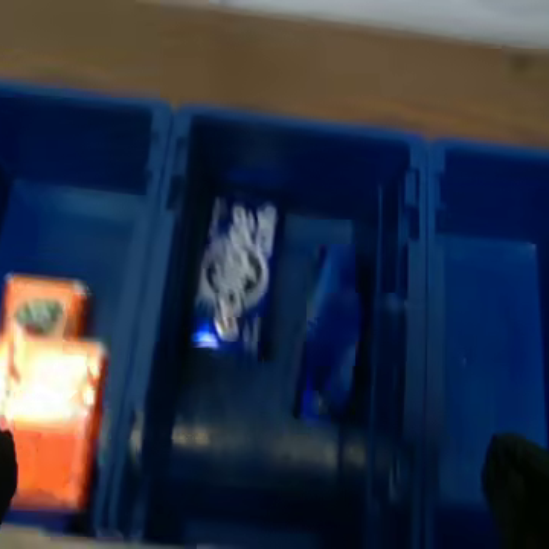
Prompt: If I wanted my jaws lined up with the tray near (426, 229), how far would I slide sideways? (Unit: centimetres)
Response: Right: 6.2 cm

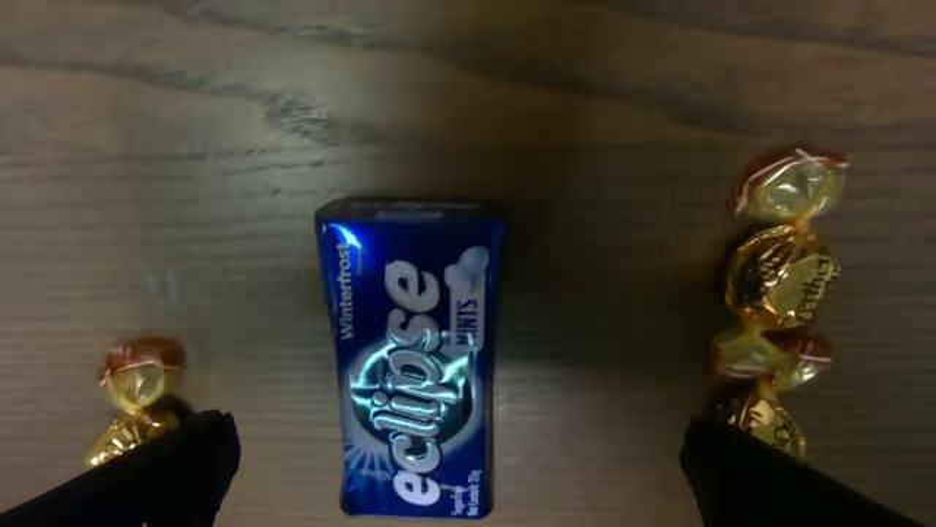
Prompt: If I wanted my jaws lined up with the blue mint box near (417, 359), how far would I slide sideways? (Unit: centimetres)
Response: Left: 1.0 cm

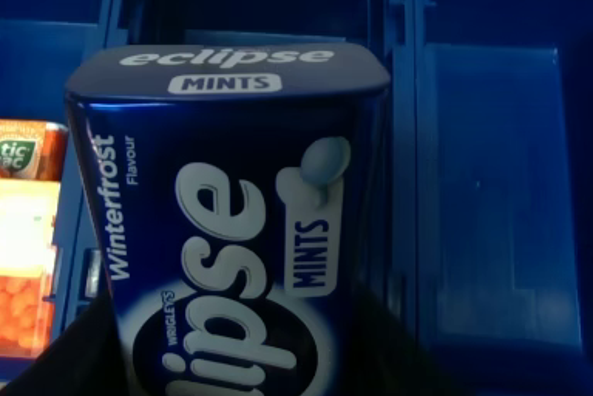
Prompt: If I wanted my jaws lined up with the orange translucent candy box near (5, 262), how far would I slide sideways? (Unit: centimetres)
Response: Left: 9.1 cm

